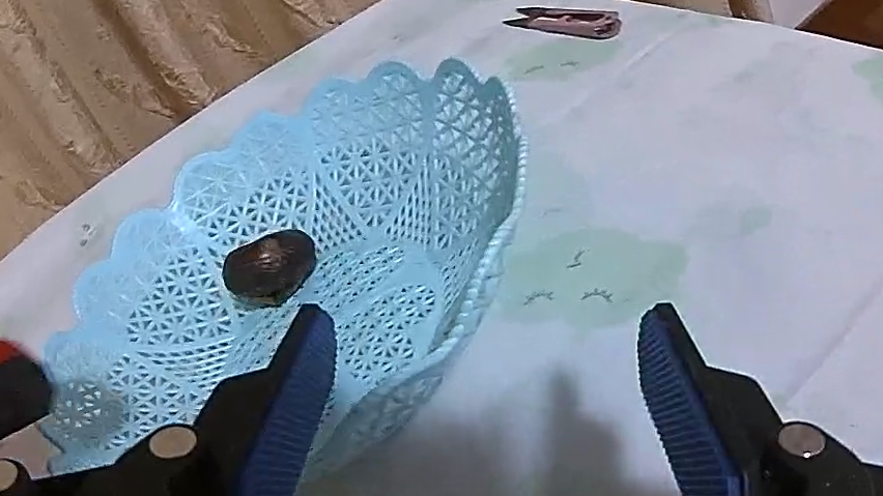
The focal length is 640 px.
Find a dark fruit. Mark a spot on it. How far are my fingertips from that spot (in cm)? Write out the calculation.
Where the fingertips would meet: at (487, 334), depth ≈ 12.9 cm
Dark fruit: at (268, 267), depth ≈ 25.2 cm
Forward = object depth - fingertip depth = 25.2 - 12.9 = 12.3 cm
Right of the fingertips ≈ -8.9 cm
Down from the fingertips ≈ 0.9 cm
Distance = √(forward² + right² + down²) = √(12.3² + (-8.9)² + 0.9²) = 15.2 cm
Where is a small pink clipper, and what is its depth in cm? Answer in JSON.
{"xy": [567, 21], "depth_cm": 37.8}
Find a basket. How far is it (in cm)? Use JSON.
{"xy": [386, 143], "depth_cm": 28.7}
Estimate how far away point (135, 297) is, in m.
0.26
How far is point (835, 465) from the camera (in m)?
0.07
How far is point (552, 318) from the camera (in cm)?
20.2
